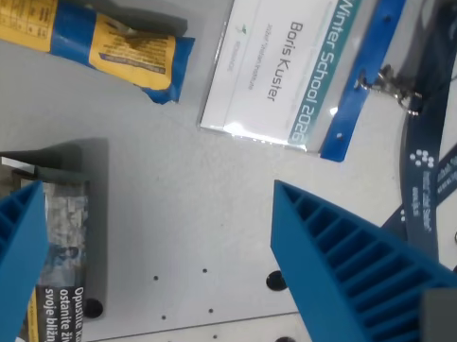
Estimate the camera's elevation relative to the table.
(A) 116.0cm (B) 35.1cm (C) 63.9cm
B
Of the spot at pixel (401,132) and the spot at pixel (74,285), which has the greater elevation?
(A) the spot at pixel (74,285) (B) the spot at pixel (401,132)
A
